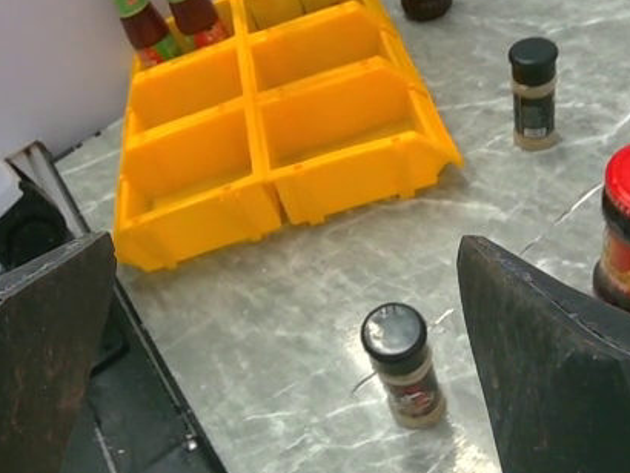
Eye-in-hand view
width across the small black-capped spice bottle @ column 392, row 330 ... 3.5 cm
range to the small black-capped spice bottle @ column 392, row 330 ... 36.8 cm
